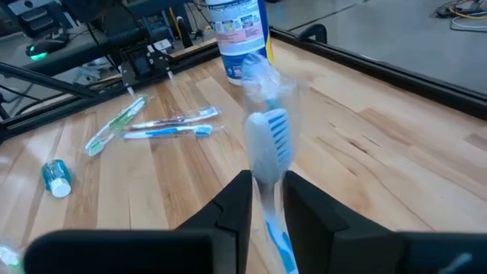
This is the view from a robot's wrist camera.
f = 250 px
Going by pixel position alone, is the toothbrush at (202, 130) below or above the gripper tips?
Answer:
above
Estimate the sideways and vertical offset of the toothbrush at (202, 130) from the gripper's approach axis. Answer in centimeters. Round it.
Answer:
left 8 cm; down 8 cm
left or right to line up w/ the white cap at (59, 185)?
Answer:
left
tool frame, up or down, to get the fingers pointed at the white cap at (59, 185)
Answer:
down
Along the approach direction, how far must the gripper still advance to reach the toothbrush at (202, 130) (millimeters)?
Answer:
306 mm
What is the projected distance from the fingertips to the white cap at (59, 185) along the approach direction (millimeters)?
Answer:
224 mm
